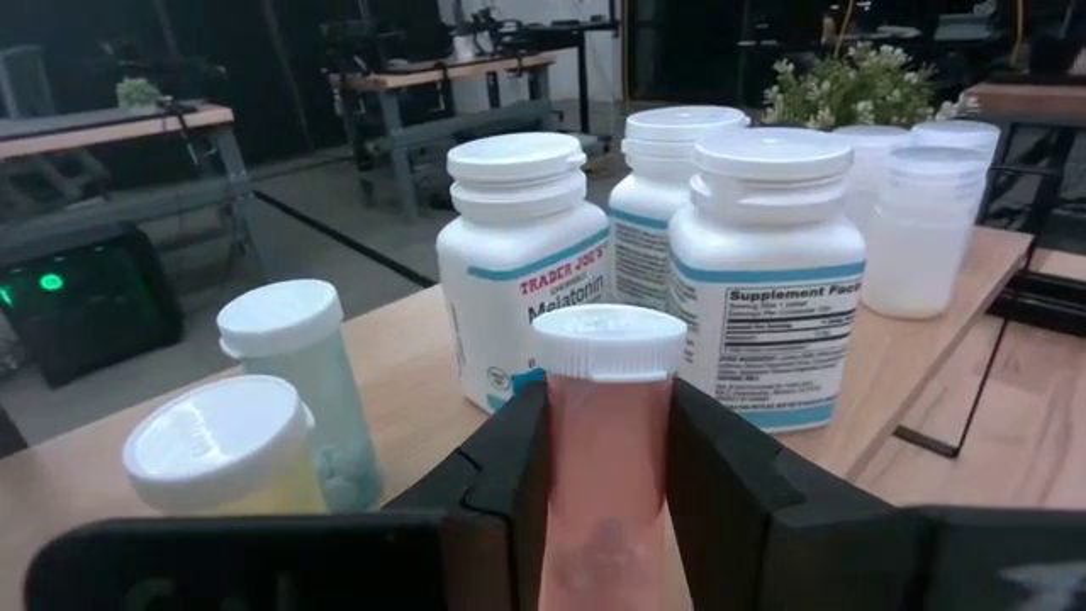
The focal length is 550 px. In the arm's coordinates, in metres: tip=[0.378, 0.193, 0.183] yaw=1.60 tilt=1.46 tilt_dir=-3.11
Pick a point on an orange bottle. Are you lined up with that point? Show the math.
Orange bottle: at (606, 423)
Going straight down, the gripper lands at: (598, 407)
Error right in the image ≈ 0.000 m
Error up in the image ≈ -0.016 m
Image right, in the arm's axes = (cos(yaw), sin(yaw)) = (cos(1.60), sin(1.60)) = (-0.029, 1.000)
Image up, in the arm's axes = (-sin(yaw), cos(yaw)) = (-1.000, -0.029)
Move = error right · image right + error up · image up = 0.000 · (-0.029, 1.000) + (-0.016) · (-1.000, -0.029) = (0.016, 0.000) m
Goal = tip + move = (0.378, 0.193) + (0.016, 0.000) = (0.394, 0.193) m
Length of the move = √(0.016² + 0.000²) = 0.016 m
Lined up (within 0.02 m)? 0.016 < 0.02, so yes
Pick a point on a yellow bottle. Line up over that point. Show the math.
Yellow bottle: at (223, 450)
Going straight down, the gripper lands at: (598, 407)
Error right in the image ≈ -0.062 m
Error up in the image ≈ -0.021 m
Image right, in the arm's axes = (cos(yaw), sin(yaw)) = (cos(1.60), sin(1.60)) = (-0.029, 1.000)
Image up, in the arm's axes = (-sin(yaw), cos(yaw)) = (-1.000, -0.029)
Move = error right · image right + error up · image up = -0.062 · (-0.029, 1.000) + (-0.021) · (-1.000, -0.029) = (0.023, -0.061) m
Goal = tip + move = (0.378, 0.193) + (0.023, -0.061) = (0.401, 0.132) m
Length of the move = √(0.023² + (-0.061)²) = 0.065 m
Lined up to begin with (within 0.02 m)? 0.065 ≥ 0.02, so no
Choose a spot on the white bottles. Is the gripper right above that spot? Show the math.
White bottles: at (767, 263)
Going straight down, the gripper lands at: (598, 407)
Error right in the image ≈ 0.044 m
Error up in the image ≈ 0.037 m
Image right, in the arm's axes = (cos(yaw), sin(yaw)) = (cos(1.60), sin(1.60)) = (-0.029, 1.000)
Image up, in the arm's axes = (-sin(yaw), cos(yaw)) = (-1.000, -0.029)
Move = error right · image right + error up · image up = 0.044 · (-0.029, 1.000) + 0.037 · (-1.000, -0.029) = (-0.038, 0.043) m
Goal = tip + move = (0.378, 0.193) + (-0.038, 0.043) = (0.340, 0.236) m
Length of the move = √((-0.038)² + 0.043²) = 0.057 m
Lined up (within 0.02 m)? 0.057 ≥ 0.02, so no
